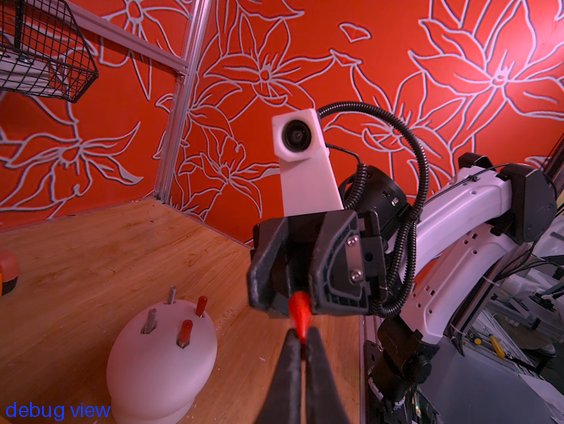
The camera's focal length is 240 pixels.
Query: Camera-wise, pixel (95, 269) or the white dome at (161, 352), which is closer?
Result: The white dome at (161, 352).
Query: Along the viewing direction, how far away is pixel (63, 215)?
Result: Looks like 60.5 cm.
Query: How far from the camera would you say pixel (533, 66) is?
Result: Approximately 50.5 cm.
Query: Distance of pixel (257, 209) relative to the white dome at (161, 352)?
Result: Roughly 55.6 cm.
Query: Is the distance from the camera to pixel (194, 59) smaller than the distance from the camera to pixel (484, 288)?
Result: Nope
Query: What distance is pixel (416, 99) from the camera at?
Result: The depth is 59.3 cm.
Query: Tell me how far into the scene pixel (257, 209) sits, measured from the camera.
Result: It's 80.1 cm away.
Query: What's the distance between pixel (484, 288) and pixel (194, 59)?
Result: Close to 105.1 cm.
